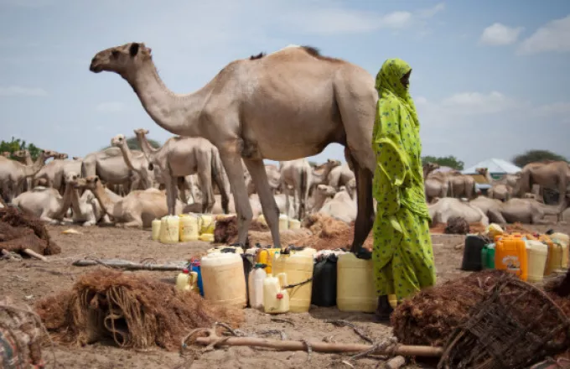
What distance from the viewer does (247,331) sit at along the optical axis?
5.58m

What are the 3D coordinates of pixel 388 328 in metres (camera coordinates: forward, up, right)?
(5.78, -1.36, 0.98)

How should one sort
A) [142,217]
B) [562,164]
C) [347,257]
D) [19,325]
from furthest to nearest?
[562,164]
[142,217]
[347,257]
[19,325]

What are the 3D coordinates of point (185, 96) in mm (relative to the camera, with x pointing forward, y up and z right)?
(8680, 1260, -1415)

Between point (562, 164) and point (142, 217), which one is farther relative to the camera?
point (562, 164)

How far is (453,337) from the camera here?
4219mm

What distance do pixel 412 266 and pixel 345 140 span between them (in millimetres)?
2461

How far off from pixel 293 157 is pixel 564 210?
57.6 ft

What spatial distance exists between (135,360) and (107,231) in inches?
479

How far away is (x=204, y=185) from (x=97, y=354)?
527 inches

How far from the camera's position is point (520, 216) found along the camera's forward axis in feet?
69.8

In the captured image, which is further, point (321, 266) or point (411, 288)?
point (321, 266)

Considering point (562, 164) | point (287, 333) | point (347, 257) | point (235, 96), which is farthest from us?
point (562, 164)

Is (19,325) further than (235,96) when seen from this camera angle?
No

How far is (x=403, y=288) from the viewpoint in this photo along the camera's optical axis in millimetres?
5711

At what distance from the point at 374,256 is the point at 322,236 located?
5.72 metres

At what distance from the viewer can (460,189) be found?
30.9 metres

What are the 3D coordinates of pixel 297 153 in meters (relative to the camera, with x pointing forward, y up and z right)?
(8.23, 0.42, 0.18)

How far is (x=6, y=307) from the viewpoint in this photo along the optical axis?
343 centimetres

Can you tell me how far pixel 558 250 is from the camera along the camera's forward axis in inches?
374

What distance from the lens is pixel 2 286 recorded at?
7.25 meters

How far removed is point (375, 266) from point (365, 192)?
5.33ft

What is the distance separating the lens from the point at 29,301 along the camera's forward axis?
652 centimetres
